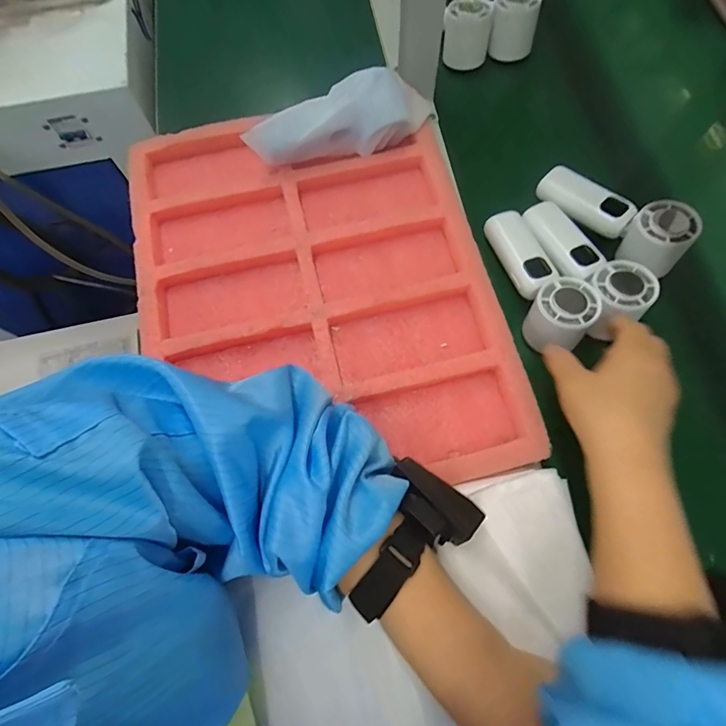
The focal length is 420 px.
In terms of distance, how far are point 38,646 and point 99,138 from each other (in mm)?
626

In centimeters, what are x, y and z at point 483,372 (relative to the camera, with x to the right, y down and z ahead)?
(11.1, 0.9, 38.3)

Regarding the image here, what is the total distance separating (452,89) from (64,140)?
0.53 m

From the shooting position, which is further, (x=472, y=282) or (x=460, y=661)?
(x=472, y=282)

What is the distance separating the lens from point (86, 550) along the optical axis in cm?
16.9

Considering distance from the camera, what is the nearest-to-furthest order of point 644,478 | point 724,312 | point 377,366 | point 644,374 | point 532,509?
point 644,478 < point 644,374 < point 532,509 < point 377,366 < point 724,312

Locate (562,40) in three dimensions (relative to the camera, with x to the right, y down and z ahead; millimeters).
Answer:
(295, -478, 619)

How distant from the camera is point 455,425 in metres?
0.37

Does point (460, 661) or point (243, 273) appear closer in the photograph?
point (460, 661)

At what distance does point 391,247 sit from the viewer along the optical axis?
0.43 meters

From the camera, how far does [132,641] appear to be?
7.30 inches

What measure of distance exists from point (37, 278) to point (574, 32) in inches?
38.29

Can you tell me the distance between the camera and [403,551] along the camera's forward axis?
0.911ft

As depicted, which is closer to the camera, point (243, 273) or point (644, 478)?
point (644, 478)

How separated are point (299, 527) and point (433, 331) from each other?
0.22m

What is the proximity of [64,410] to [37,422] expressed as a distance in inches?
0.44

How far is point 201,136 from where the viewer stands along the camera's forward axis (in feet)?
1.52

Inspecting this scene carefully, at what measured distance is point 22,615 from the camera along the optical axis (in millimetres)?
141

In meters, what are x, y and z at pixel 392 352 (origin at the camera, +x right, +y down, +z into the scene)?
(0.028, -0.010, 0.395)

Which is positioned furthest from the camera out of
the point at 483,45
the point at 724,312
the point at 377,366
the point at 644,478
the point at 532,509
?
the point at 483,45

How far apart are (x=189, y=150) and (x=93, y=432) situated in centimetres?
39.5

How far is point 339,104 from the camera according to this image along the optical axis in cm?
41.5

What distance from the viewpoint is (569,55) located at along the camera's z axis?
63.3 cm
